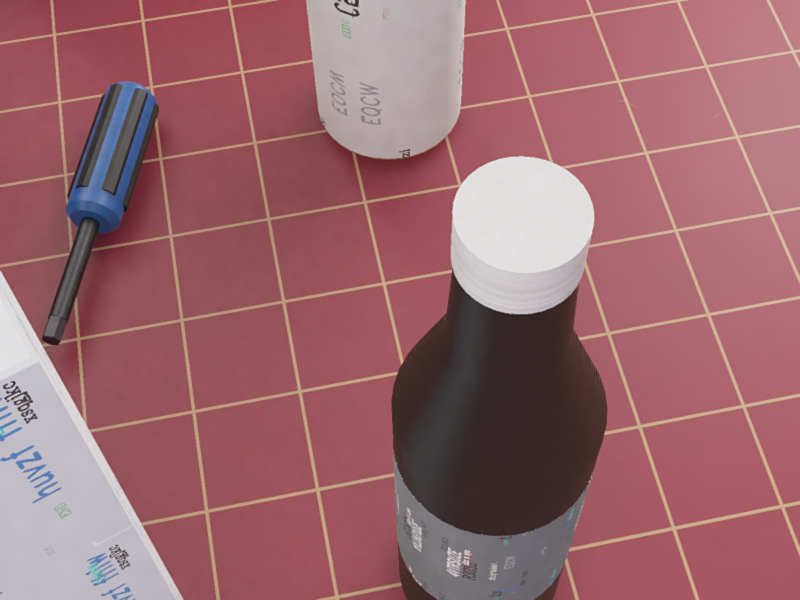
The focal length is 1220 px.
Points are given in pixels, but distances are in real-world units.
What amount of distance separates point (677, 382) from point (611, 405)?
1.16 inches

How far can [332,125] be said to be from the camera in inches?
21.59

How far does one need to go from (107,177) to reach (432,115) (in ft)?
0.467

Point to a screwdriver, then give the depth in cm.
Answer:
(102, 185), 52.2 cm

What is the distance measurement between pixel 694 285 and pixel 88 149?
0.268 metres

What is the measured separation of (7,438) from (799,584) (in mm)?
346

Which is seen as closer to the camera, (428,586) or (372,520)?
(428,586)

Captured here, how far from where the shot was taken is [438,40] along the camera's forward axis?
0.496 meters

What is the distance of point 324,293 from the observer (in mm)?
520

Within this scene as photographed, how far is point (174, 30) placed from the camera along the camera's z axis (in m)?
0.598

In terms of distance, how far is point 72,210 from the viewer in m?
0.521

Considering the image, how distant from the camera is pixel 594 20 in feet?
1.960

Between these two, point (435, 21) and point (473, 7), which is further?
point (473, 7)

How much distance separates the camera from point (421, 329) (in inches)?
20.11

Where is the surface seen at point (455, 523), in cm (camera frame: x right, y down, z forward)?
(1.6, 6.3, 34.4)

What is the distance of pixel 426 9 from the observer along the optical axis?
1.560ft

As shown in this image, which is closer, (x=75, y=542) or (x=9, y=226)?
(x=75, y=542)

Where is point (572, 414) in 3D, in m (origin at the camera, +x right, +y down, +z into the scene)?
(0.044, 0.029, 0.314)
